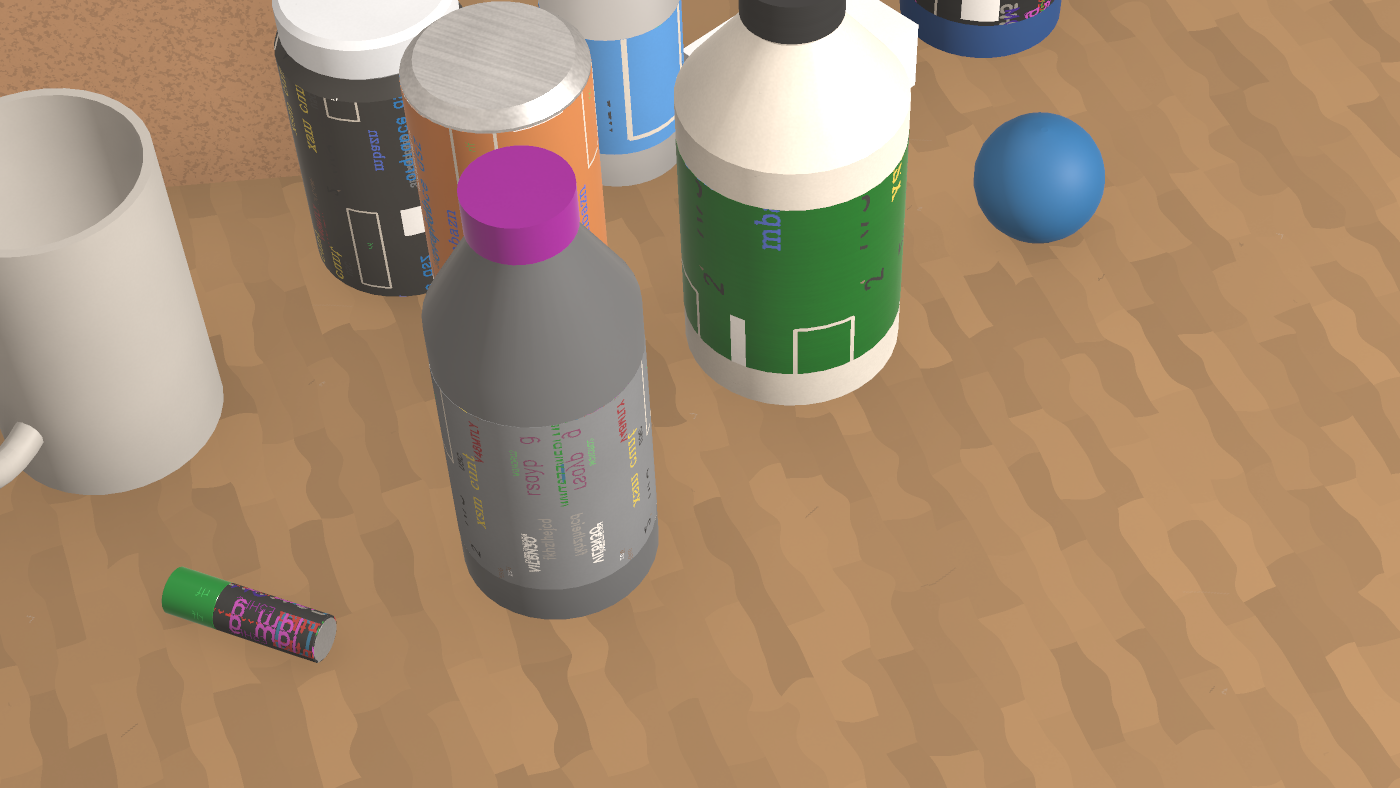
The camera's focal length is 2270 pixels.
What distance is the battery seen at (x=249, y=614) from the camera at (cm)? Roughly 65.0 centimetres
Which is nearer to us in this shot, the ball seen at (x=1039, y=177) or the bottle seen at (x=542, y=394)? The bottle
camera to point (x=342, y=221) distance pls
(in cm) Roughly 71.9 centimetres
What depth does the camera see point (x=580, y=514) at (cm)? Roughly 62.7 centimetres
